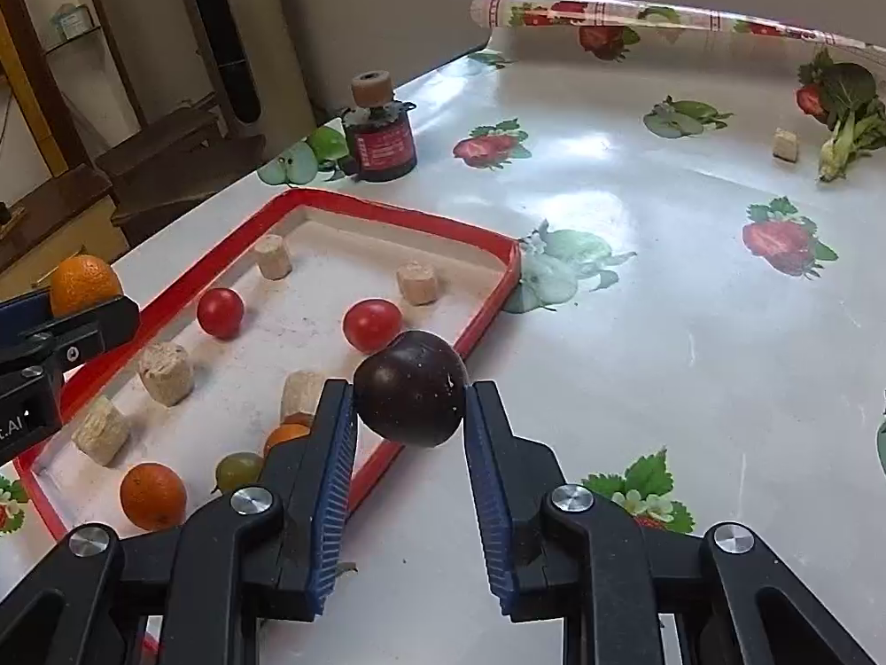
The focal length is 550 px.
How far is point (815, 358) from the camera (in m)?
0.24
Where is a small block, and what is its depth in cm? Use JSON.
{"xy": [418, 283], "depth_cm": 33.2}
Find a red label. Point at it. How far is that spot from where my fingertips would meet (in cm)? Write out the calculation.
Where the fingertips would meet: pixel (410, 407), depth: about 12.9 cm
Red label: pixel (389, 147), depth: about 45.4 cm
Ahead = object depth - fingertip depth = 45.4 - 12.9 = 32.5 cm
Right of the fingertips: about -1.5 cm
Down from the fingertips: about -12.8 cm
Straight-line distance = sqrt(ahead^2 + right^2 + down^2) = sqrt(32.5^2 + (-1.5)^2 + (-12.8)^2) = 35.0 cm
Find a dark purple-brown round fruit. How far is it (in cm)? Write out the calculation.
Position in the image: (408, 391)
Edge pixels: (367, 426), (461, 360)
Size in pixels = sqrt((461 - 367)^2 + (426 - 360)^2) = 115 px
Real size: about 2.7 cm
Distance from the camera = focal length * real size / size in pixels = 550 * 2.7 / 115 = 12.9 cm
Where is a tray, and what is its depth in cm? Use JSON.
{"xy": [349, 247], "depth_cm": 40.0}
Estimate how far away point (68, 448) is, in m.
0.29
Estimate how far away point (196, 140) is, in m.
1.52
